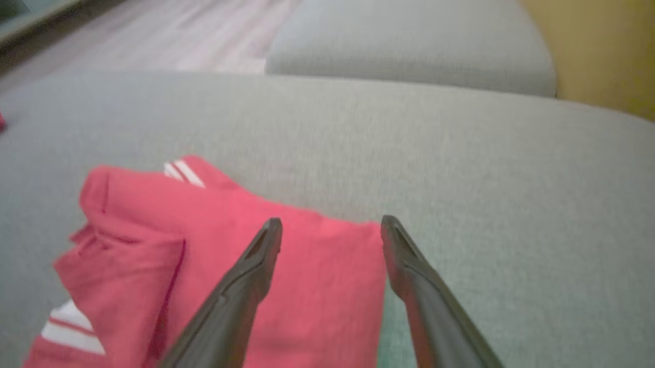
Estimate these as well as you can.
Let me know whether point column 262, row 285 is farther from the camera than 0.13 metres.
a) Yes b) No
b
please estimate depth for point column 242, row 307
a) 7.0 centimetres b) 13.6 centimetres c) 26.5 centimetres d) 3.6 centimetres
a
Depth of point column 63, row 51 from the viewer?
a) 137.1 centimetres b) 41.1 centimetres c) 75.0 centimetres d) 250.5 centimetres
a
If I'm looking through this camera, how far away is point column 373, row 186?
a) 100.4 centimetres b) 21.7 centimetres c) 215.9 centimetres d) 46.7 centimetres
b
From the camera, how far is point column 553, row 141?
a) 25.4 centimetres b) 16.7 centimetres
a
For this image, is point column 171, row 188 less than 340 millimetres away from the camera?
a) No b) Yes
b
